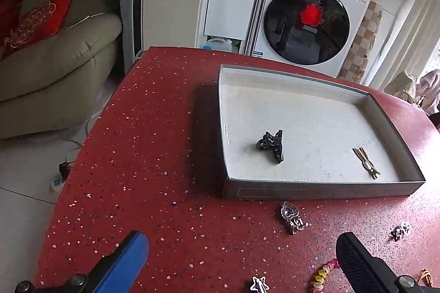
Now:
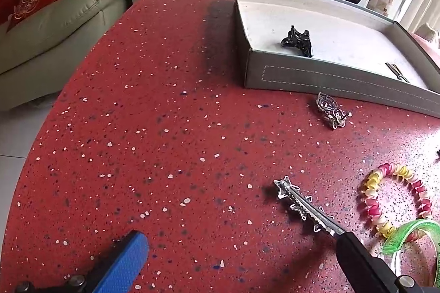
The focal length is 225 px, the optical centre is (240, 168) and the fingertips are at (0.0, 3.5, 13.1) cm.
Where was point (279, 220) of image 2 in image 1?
out of view
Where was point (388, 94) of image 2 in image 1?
[347, 192]
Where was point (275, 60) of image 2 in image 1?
[247, 183]
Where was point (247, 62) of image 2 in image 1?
[225, 183]
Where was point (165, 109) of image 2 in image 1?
[159, 219]
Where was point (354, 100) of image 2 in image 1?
[316, 200]
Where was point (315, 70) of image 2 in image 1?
[281, 187]
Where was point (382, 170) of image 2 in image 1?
[330, 265]
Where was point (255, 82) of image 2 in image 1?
[231, 196]
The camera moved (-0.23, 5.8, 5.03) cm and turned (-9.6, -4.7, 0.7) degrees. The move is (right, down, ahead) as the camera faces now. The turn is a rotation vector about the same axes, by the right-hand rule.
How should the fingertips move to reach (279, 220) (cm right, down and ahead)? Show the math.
In image 1: out of view, so can't triangulate
Estimated depth ≈ 12.6 cm
Right of the camera = (x - centre x) · depth / focal length = (279 - 240) · 12.6 / 225 = 2.2 cm
Down from the camera = (y - centre y) · depth / focal length = (220 - 168) · 12.6 / 225 = 2.9 cm
From the fingertips = (right, down, depth) - fingertips = (2.2, 2.9, 12.6) - (0.0, 3.5, 13.1) = (2.2, -0.6, -0.5) cm
Between the fingers? maybe
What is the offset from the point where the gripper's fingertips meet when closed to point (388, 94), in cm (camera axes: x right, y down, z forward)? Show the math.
In image 1: (347, 192)
Lens distortion: too large to triangulate
Estimated depth ≈ 17.2 cm
Right of the camera ≈ 14.1 cm
Down from the camera ≈ -7.0 cm
From the fingertips = (right, down, depth) - fingertips = (14.1, -7.0, 17.2) - (0.0, 3.5, 13.1) = (14.1, -10.5, 4.1) cm
Between the fingers? no
